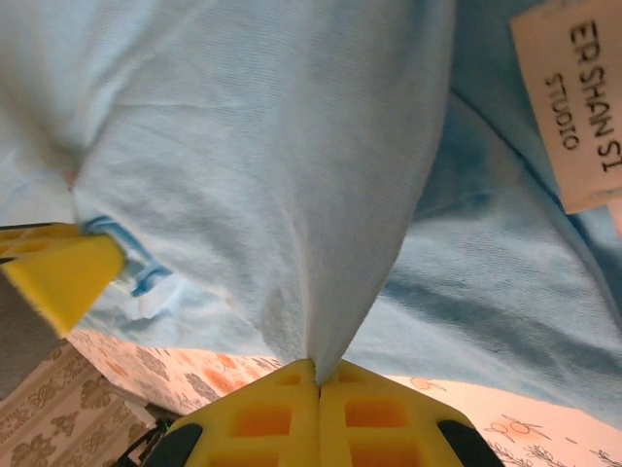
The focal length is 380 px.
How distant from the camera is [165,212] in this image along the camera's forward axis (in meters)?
0.127

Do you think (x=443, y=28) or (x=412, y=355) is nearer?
(x=443, y=28)

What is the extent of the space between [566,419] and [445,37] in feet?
0.444

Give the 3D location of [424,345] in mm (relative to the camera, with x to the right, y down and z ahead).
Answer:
(41, 42, 142)

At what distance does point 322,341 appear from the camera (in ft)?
0.284

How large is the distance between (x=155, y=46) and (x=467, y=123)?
0.086m

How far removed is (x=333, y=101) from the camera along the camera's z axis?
0.270 ft

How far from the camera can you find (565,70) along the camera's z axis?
0.068 meters

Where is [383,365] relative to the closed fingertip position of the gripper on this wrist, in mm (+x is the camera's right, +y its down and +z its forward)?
(28, 20, 67)

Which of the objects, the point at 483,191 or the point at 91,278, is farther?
the point at 91,278

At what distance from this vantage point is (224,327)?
227 millimetres

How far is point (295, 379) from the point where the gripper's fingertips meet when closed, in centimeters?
1.5

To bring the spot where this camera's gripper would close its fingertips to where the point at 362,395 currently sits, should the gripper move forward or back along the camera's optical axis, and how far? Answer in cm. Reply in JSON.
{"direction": "back", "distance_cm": 2.2}

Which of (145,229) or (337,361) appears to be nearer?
(337,361)

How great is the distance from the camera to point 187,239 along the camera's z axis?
12.7 cm

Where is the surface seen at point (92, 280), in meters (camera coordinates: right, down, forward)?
(-0.091, 0.019, 0.154)

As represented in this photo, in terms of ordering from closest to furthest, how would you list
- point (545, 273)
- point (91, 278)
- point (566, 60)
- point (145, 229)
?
1. point (566, 60)
2. point (545, 273)
3. point (145, 229)
4. point (91, 278)

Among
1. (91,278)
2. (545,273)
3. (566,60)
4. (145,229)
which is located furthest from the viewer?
(91,278)

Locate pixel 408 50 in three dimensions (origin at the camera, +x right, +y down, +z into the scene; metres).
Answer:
(0.018, -0.035, 0.073)

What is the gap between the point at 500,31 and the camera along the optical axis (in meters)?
0.070

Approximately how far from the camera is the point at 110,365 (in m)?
0.588

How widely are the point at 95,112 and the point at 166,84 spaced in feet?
0.141

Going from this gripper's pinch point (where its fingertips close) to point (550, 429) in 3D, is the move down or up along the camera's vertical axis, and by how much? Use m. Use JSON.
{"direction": "down", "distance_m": 0.037}

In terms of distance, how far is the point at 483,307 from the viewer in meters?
0.106

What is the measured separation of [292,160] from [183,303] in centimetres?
17.4

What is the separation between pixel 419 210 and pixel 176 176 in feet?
0.250
